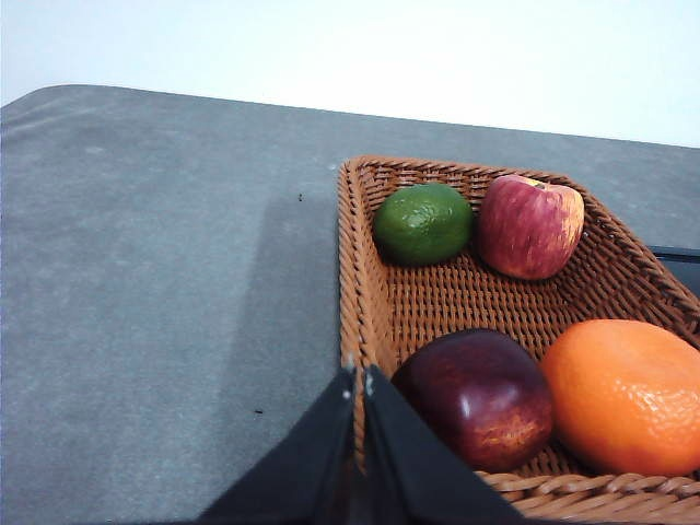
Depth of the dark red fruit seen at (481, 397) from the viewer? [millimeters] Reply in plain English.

Around 192 millimetres.

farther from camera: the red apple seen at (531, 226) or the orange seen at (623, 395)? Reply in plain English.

The farther one is the red apple.

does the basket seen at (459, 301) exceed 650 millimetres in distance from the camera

no

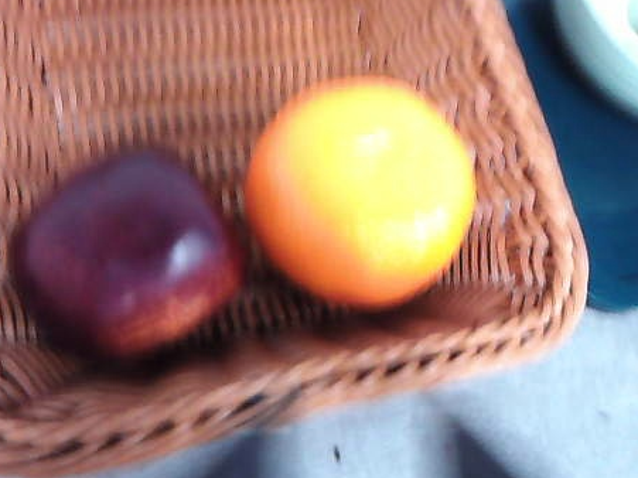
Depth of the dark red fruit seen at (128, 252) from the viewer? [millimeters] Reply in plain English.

Around 177 millimetres.

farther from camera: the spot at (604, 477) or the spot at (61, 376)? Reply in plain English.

The farther one is the spot at (604, 477).

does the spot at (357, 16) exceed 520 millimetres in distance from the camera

no

